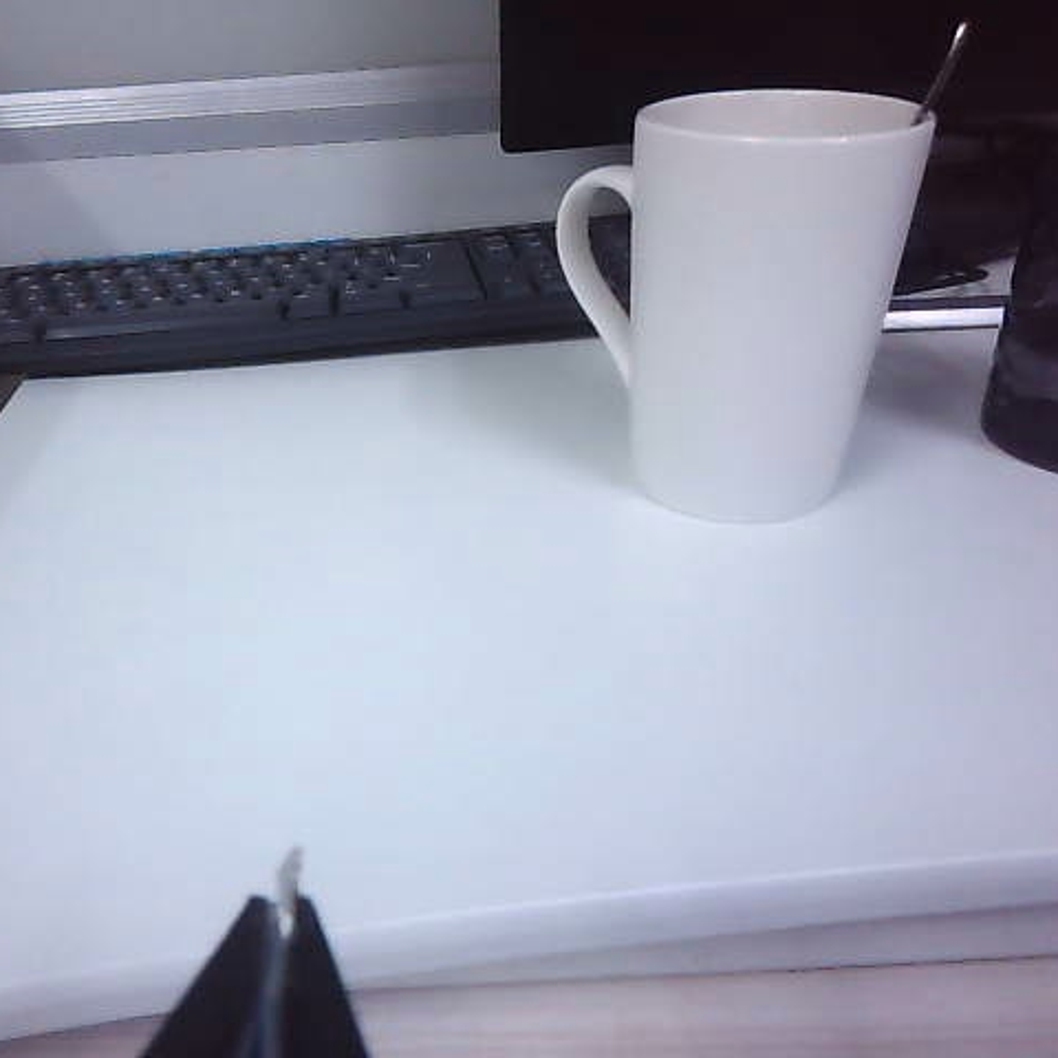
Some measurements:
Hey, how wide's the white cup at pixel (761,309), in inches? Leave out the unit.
4.7
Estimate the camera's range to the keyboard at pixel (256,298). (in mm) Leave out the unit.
498
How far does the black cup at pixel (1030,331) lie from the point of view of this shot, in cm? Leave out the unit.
34.6
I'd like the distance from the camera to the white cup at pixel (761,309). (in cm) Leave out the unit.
29.5
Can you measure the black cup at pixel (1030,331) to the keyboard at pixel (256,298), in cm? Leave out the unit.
32.7
